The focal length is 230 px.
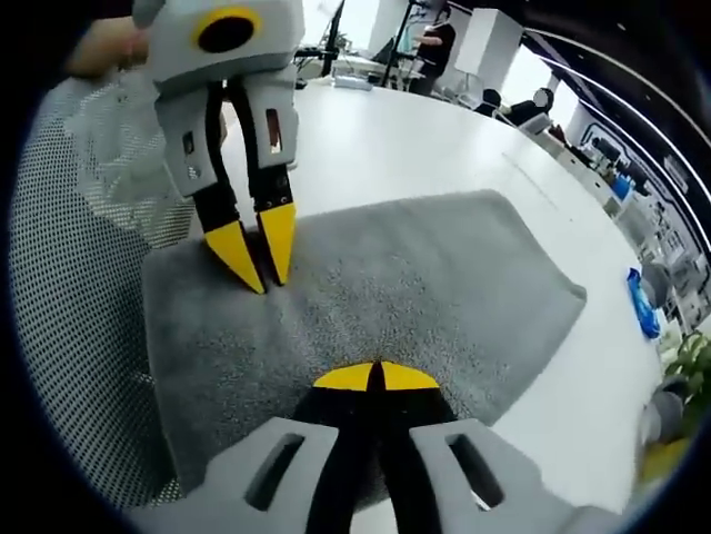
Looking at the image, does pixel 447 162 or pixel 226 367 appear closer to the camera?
pixel 226 367

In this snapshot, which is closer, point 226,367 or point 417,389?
point 417,389

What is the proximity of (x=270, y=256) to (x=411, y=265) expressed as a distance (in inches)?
3.81

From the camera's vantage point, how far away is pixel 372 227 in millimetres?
186

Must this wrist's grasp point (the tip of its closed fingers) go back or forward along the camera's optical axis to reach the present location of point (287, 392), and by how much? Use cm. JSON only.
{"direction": "back", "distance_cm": 2.6}

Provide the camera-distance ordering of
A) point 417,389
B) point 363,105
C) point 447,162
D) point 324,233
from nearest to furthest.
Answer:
point 417,389
point 324,233
point 447,162
point 363,105

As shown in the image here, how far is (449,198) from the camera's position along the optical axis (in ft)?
0.783

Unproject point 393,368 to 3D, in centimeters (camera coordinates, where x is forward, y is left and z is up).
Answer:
(9.9, -1.1, -5.0)

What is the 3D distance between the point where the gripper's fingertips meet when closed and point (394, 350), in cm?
0.5

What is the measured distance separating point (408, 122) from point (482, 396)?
0.463 m

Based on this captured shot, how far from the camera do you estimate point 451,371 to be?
0.404 feet

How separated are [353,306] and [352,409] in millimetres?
76

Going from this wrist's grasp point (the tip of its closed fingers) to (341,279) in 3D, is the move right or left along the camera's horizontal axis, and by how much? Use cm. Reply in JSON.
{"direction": "left", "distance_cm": 2.9}

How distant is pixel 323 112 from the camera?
36.5 cm

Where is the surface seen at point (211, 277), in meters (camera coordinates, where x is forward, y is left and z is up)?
(0.132, 0.106, -0.012)

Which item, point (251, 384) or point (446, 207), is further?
point (446, 207)

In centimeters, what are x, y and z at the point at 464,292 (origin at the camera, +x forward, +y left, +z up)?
(16.2, -7.1, -2.4)

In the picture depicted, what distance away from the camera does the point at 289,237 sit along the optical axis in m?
0.129

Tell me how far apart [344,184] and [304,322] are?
148 millimetres

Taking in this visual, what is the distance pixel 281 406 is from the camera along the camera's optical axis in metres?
0.096

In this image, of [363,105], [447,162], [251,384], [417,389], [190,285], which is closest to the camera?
[417,389]

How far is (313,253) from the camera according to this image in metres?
0.160

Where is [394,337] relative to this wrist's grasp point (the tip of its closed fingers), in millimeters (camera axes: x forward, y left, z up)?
(4, -4, 9)

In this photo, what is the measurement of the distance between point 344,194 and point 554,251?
278 mm

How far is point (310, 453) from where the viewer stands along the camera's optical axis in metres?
0.043

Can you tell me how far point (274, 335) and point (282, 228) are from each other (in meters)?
0.060

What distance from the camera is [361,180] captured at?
0.235 m
